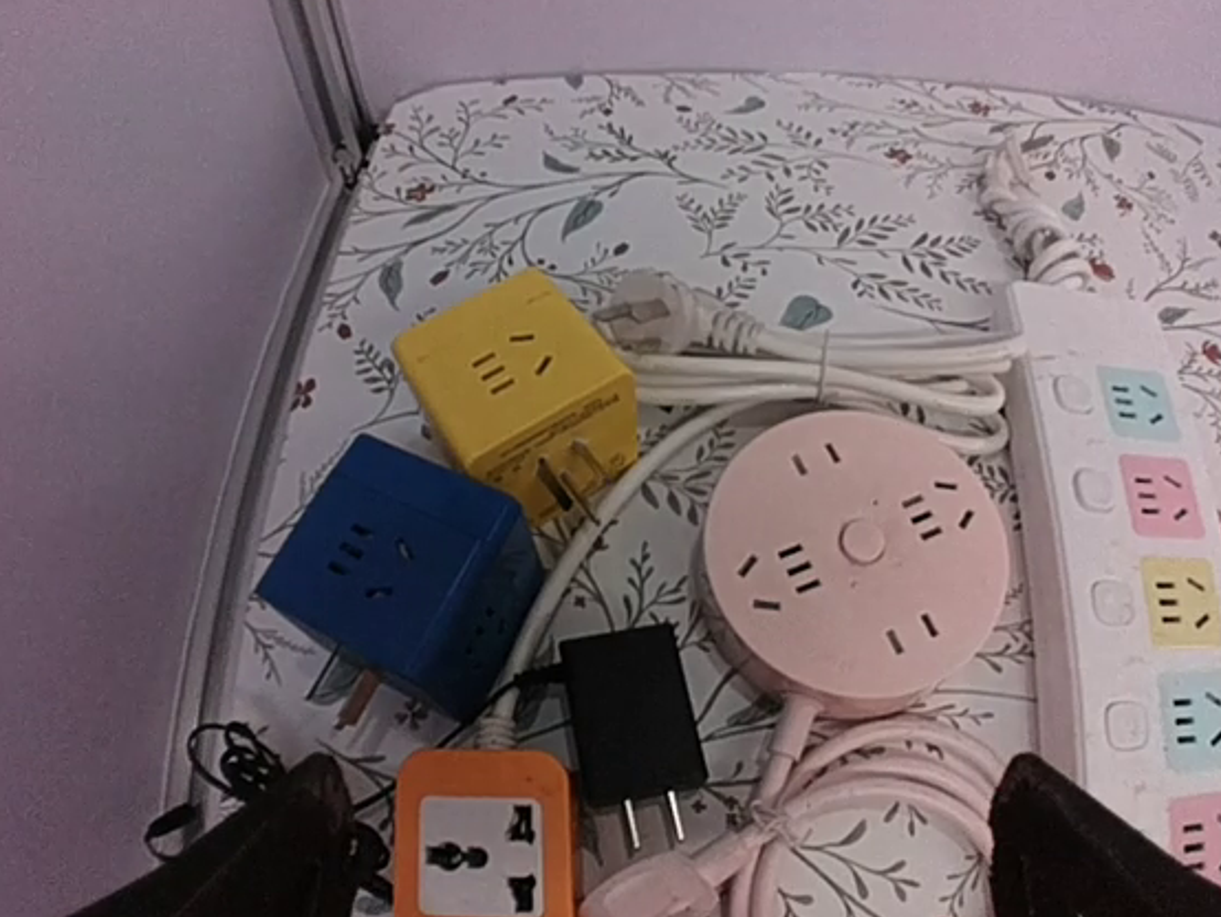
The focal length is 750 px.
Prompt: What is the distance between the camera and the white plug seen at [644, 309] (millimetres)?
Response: Around 267 millimetres.

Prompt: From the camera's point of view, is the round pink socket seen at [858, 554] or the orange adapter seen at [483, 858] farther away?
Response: The round pink socket is further.

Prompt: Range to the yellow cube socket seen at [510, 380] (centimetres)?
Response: Close to 22.3 centimetres.

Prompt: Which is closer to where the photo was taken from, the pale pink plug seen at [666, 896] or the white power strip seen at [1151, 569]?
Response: Closer: the pale pink plug

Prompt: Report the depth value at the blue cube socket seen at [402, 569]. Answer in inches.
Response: 7.4 inches, roughly.

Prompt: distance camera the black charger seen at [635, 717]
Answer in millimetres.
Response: 202 millimetres.

